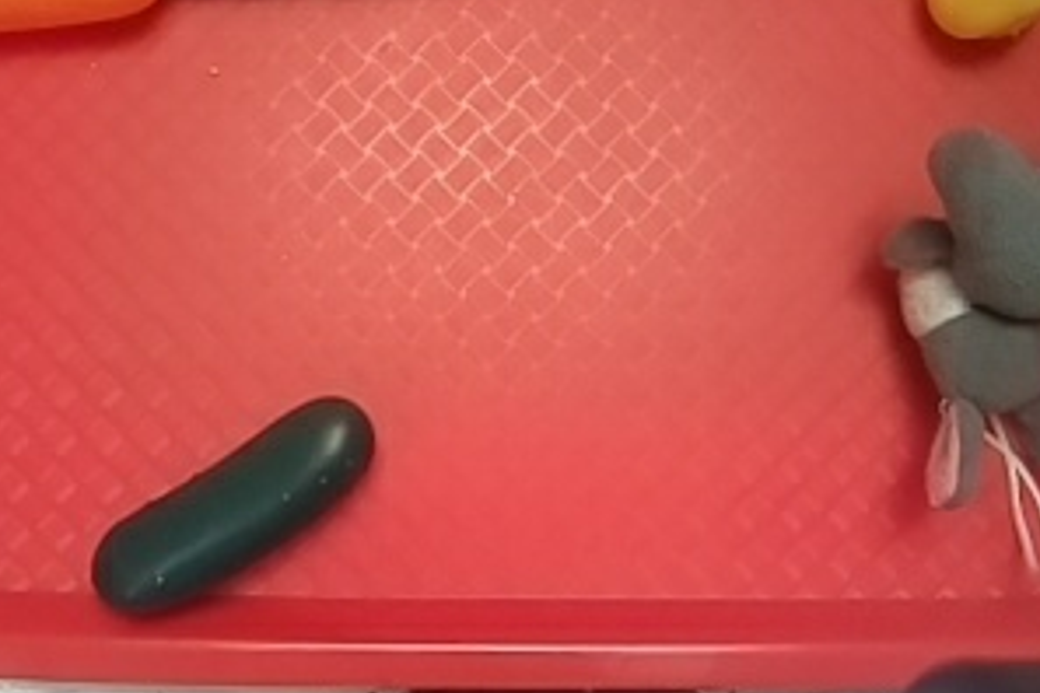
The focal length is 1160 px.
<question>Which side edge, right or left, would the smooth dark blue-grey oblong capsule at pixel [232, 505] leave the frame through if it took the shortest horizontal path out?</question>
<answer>Left</answer>
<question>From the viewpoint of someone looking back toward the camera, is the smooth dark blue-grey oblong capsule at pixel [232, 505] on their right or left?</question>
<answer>Right</answer>
